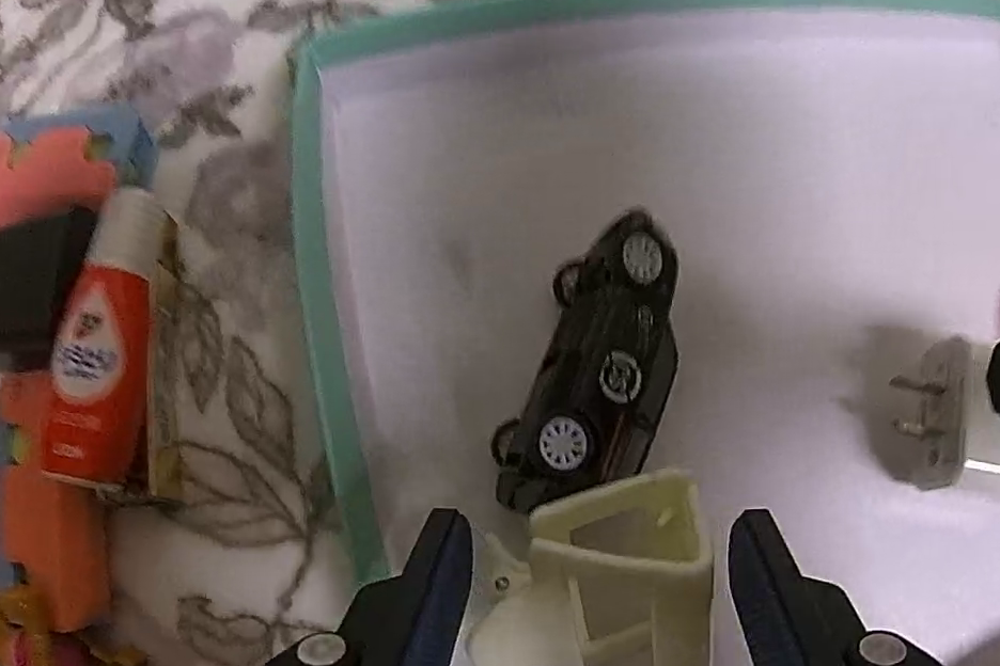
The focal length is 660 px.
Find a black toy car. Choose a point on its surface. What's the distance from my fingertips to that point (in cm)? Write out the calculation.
Where the fingertips would meet: pixel (595, 531), depth ~ 13.1 cm
Black toy car: pixel (599, 374), depth ~ 13.6 cm
Forward = object depth - fingertip depth = 13.6 - 13.1 = 0.5 cm
Right of the fingertips ~ 0.1 cm
Down from the fingertips ~ -3.2 cm
Straight-line distance = sqrt(forward**2 + right**2 + down**2) = sqrt(0.5**2 + 0.1**2 + (-3.2)**2) = 3.2 cm
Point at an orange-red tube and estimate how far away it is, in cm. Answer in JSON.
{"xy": [92, 363], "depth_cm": 12.1}
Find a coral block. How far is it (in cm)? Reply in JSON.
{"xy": [55, 160], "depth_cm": 14.5}
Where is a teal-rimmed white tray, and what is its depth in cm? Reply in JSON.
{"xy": [311, 267], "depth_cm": 14.1}
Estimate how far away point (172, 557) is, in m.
0.144
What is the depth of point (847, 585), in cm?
16.3
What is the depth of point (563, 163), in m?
0.182
